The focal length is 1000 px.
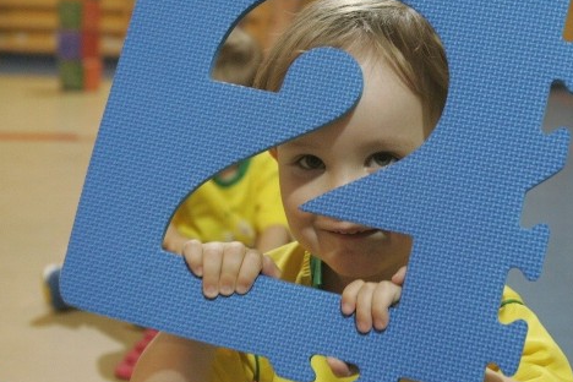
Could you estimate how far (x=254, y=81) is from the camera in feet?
3.24

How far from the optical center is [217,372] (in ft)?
3.01

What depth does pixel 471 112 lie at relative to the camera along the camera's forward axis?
0.74 m

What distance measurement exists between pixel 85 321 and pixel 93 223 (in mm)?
1195

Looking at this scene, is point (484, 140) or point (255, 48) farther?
point (255, 48)

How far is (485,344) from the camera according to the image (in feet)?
2.34

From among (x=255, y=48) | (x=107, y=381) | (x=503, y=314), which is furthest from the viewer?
(x=255, y=48)

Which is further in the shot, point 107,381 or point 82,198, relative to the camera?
point 107,381

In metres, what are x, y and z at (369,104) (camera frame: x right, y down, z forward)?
(0.07, -0.07, 0.80)

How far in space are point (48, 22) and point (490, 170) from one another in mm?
6689

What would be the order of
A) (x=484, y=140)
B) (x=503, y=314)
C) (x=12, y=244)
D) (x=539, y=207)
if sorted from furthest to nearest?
(x=539, y=207) > (x=12, y=244) > (x=503, y=314) > (x=484, y=140)

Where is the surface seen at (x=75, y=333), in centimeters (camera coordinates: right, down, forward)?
(-39, 26, 187)

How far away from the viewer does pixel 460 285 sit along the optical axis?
72 cm

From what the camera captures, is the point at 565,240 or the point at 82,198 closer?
the point at 82,198

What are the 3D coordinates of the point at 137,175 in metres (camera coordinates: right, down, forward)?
(-0.12, -0.01, 0.79)

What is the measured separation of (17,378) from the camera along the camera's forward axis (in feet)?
5.43

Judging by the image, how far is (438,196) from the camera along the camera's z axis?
736 millimetres

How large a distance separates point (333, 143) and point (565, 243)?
1.97 metres

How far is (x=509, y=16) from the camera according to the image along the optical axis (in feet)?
2.42

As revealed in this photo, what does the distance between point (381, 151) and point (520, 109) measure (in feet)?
0.43

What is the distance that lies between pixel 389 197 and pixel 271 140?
104 mm

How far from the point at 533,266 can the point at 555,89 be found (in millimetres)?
6092

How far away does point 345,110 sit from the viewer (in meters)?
0.78
